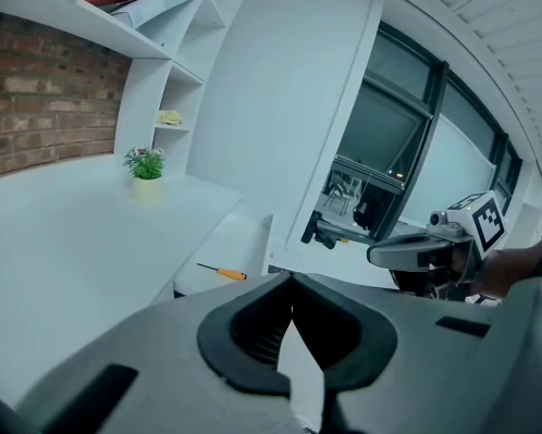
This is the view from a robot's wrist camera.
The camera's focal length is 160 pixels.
Question: depth from camera for the screwdriver at 224,271
Answer in a sentence.
Answer: It's roughly 544 millimetres from the lens.

Question: Distance of the spot at 211,66 from the lens? Tell me briefly.
Answer: Depth: 626 millimetres.

Question: Which lies at the greater depth: the spot at 303,77 or the spot at 308,222? Answer in a sentence.
Answer: That's the spot at 308,222.

Question: What is the depth value of the spot at 224,60? Tell me briefly.
Answer: 804 millimetres from the camera.

Question: what is distance of the spot at 336,235 to the camera
Answer in a sentence.
Answer: I'd say 1556 millimetres.

Question: closer to camera: the spot at 418,161 or the spot at 180,176? Tell me briefly.
Answer: The spot at 180,176, it seems.

